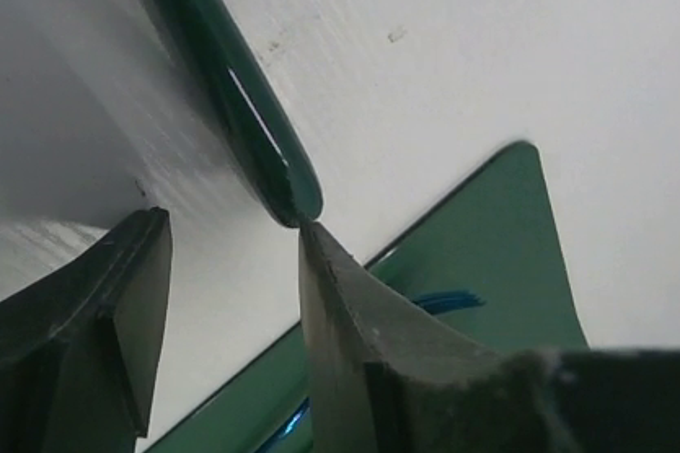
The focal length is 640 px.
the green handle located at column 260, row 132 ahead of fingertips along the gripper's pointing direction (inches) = 0.4
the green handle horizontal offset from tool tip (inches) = right 0.2
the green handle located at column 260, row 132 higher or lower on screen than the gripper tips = higher
